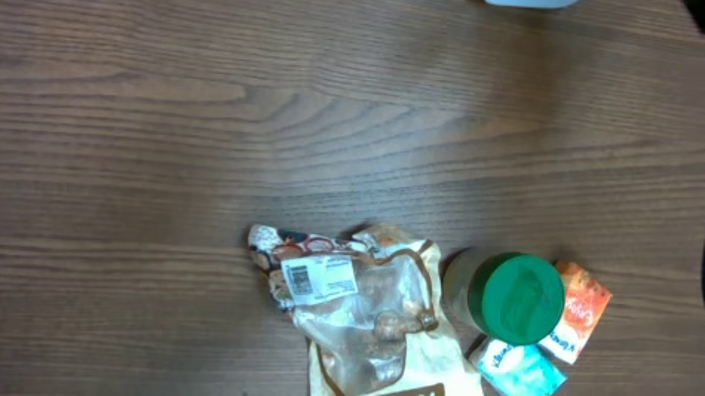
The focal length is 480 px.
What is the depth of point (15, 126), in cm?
32.9
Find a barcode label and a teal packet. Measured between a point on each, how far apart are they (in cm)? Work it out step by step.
Barcode label: pixel (318, 275), depth ≈ 34.6 cm
Teal packet: pixel (526, 378), depth ≈ 40.9 cm
Difference in the image plane ≈ 18.8 cm
Depth difference = 40.9 − 34.6 = 6.3 cm
Total distance = √(difference in the image plane² + depth difference²) = √(18.8² + 6.3²) = 19.8 cm
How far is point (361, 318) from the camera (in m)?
0.370
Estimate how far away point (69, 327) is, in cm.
34.8
